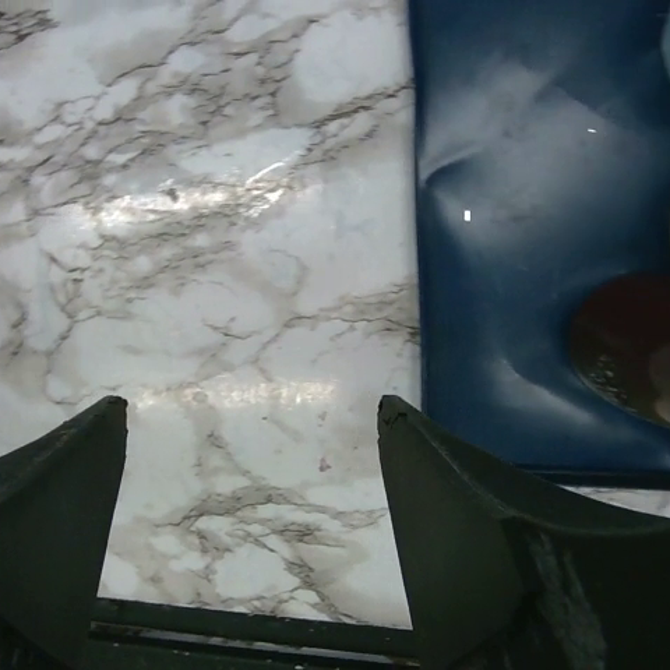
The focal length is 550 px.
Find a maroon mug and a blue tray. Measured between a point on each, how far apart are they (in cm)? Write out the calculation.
Maroon mug: at (642, 334), depth ≈ 22.5 cm
Blue tray: at (559, 143), depth ≈ 26.4 cm
Difference across the image ≈ 9.4 cm
Depth difference = 26.4 - 22.5 = 3.9 cm
Distance = √(difference across the image² + depth difference²) = √(9.4² + 3.9²) = 10.2 cm
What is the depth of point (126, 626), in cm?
39.6
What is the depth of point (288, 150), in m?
0.296
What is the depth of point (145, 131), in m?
0.313
